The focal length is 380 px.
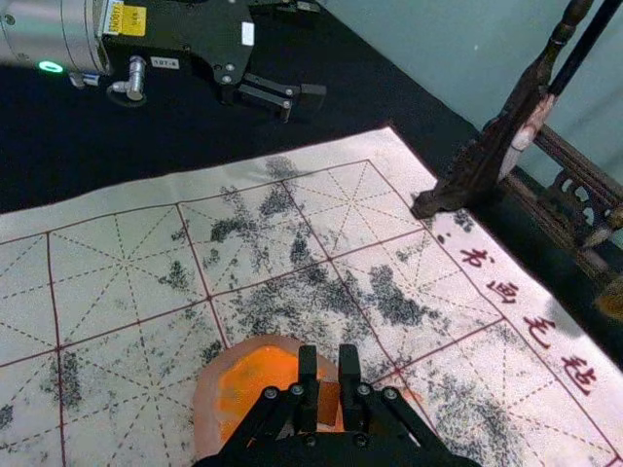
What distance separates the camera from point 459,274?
1.024 feet

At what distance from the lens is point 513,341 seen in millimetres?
275

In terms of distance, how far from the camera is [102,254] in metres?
0.288

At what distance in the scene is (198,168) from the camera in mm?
361

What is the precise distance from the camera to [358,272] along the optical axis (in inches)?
11.97

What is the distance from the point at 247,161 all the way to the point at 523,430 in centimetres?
30.8

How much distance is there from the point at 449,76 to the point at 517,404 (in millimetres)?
384

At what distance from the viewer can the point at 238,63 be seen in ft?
0.829

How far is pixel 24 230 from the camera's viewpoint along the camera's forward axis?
0.295 metres

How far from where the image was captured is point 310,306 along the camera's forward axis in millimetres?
281

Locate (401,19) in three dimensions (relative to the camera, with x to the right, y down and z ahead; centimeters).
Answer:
(12.6, -29.2, 51.9)

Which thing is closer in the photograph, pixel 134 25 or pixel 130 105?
pixel 134 25

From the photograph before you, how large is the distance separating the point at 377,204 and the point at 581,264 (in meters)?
0.164

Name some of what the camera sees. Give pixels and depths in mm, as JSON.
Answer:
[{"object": "block", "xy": [330, 403], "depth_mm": 146}, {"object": "dish", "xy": [206, 403], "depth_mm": 218}]

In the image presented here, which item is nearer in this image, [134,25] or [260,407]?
[260,407]

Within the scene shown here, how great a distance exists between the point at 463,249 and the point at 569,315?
0.092 meters

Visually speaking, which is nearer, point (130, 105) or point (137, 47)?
point (137, 47)

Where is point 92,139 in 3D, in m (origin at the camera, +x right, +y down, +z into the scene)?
(-0.210, -0.091, 0.369)
